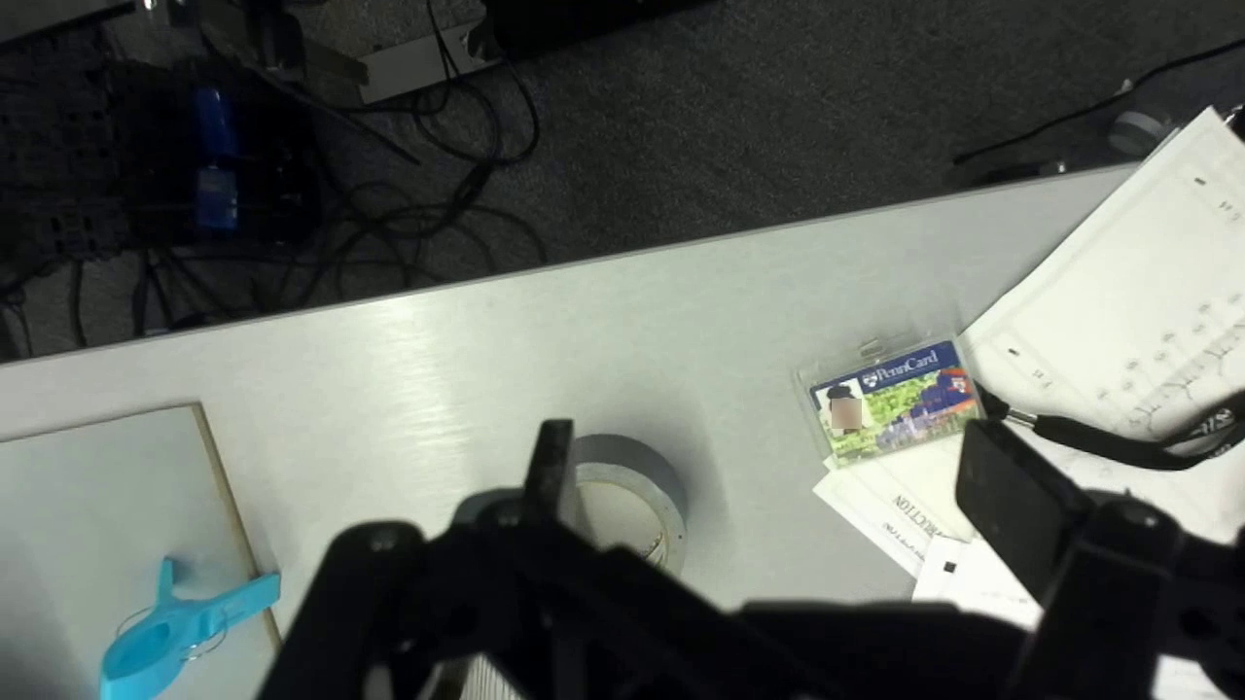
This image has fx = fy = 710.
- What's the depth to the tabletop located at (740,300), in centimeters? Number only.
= 42
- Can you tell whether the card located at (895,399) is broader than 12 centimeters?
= no
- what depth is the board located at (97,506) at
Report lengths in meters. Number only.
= 0.48
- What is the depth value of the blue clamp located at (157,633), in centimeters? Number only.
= 41
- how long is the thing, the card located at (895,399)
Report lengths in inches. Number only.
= 3
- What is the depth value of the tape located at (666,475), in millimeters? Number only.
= 430
